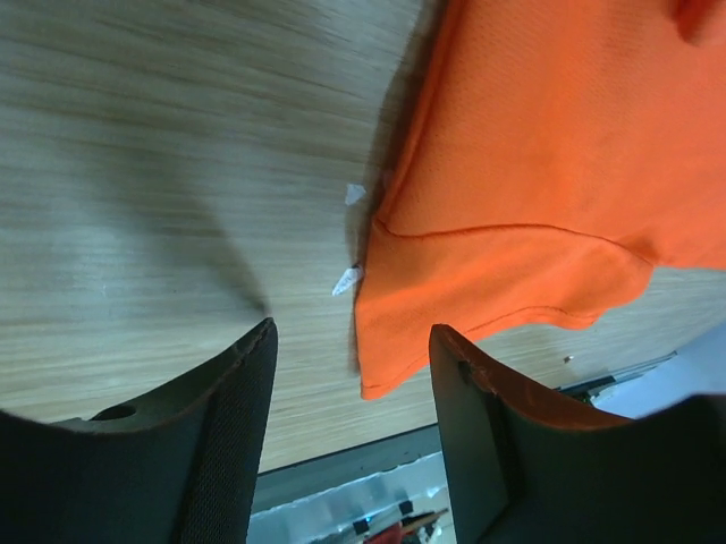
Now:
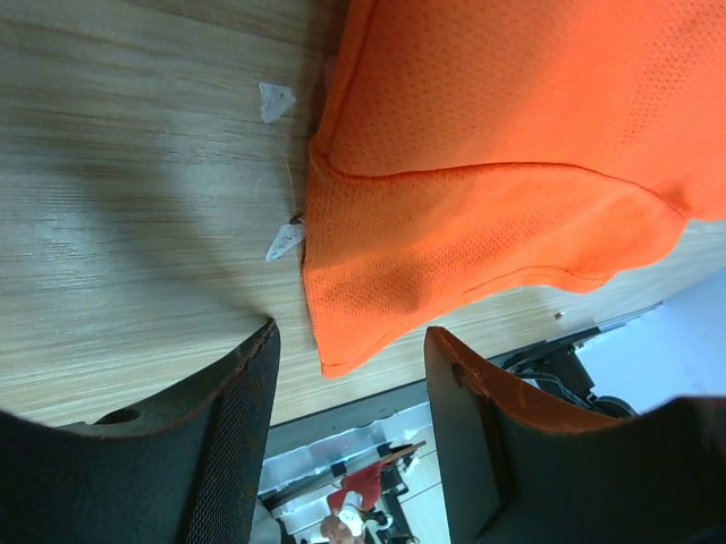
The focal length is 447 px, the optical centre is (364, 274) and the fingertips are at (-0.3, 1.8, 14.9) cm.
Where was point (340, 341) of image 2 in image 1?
[379, 364]
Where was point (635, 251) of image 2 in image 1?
[614, 292]
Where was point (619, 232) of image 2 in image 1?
[597, 277]
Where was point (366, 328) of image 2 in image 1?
[400, 352]
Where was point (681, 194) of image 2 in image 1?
[649, 245]
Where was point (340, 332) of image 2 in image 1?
[379, 356]
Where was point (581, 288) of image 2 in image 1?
[576, 325]
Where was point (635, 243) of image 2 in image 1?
[613, 285]
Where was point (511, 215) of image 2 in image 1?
[506, 264]
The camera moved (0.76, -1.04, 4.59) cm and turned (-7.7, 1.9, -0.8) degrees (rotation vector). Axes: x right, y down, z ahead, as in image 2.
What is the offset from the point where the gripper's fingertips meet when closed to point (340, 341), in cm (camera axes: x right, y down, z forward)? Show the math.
In image 1: (379, 364)
Lens distortion: small
Without the rotation = (379, 364) rotated by (7.7, -1.9, 0.8) degrees = (363, 303)
Shift in y = 303 - 341 = -38 px
Pixels from centre = 303 - 274 = 29 px
Depth = (focal length * move down - pixels from centre * move ahead) / shift = (447 * (-1.04) - 29 * 4.59) / (-38) = (-464.88 - 133.11) / (-38) = -597.99 / (-38) = 15.7 cm
Right of the camera = (x - centre x) * depth / focal length = (340 - 364) * 15.7 / 447 = -0.8 cm
Down from the camera = (y - centre y) * depth / focal length = (341 - 274) * 15.7 / 447 = 2.4 cm
Offset = (right, down, depth) - fingertips = (-0.8, 2.4, 15.7) - (-0.3, 1.8, 14.9) = (-0.5, 0.6, 0.8) cm
If I closed now, would that point be between the fingertips? yes
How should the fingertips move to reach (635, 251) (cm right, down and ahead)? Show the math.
In image 1: (614, 292)
Lens distortion: small
Without the rotation = (614, 292) rotated by (7.7, -1.9, 0.8) degrees = (596, 235)
Shift in x = 596 - 635 = -39 px
Pixels from centre = 596 - 364 = 232 px
Depth = (focal length * move right - pixels from centre * move ahead) / shift = (447 * 0.76 - 232 * 4.59) / (-39) = (339.72 - 1064.88) / (-39) = -725.16 / (-39) = 18.6 cm
Right of the camera ≈ 11.5 cm
Down from the camera ≈ -1.0 cm
Offset = (right, down, depth) - fingertips = (11.5, -1.0, 18.6) - (-0.3, 1.8, 14.9) = (11.8, -2.8, 3.7) cm
If I closed now, would that point be between the fingertips? no
